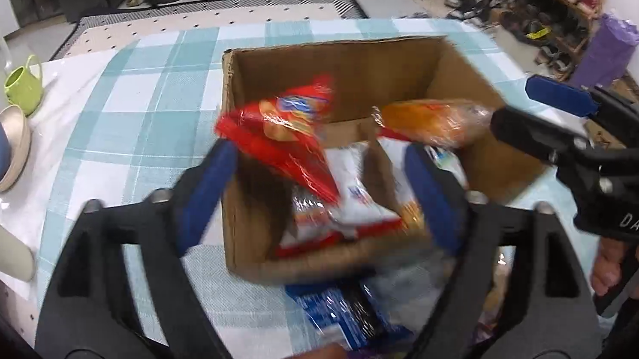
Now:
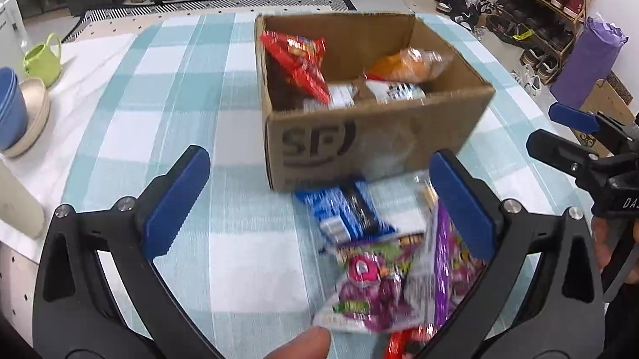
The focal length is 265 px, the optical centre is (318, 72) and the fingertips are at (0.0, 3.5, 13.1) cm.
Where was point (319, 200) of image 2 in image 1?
[314, 304]
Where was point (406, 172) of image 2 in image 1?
[428, 258]
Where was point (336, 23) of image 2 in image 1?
[338, 52]
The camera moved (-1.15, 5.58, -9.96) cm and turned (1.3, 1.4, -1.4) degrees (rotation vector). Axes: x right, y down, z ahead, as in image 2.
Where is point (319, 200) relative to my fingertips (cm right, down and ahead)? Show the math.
In image 1: (314, 304)
Lens distortion: too large to triangulate
Estimated depth ≈ 24.3 cm
Right of the camera ≈ 0.0 cm
Down from the camera ≈ 12.9 cm
Offset = (right, down, depth) - fingertips = (0.0, 12.9, 24.3) - (0.0, 3.5, 13.1) = (0.0, 9.4, 11.2) cm
Between the fingers? no
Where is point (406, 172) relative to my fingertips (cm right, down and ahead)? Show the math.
In image 1: (428, 258)
Lens distortion: too large to triangulate
Estimated depth ≈ 28.6 cm
Right of the camera ≈ 10.4 cm
Down from the camera ≈ 11.9 cm
Offset = (right, down, depth) - fingertips = (10.4, 11.9, 28.6) - (0.0, 3.5, 13.1) = (10.4, 8.4, 15.5) cm
Between the fingers? no
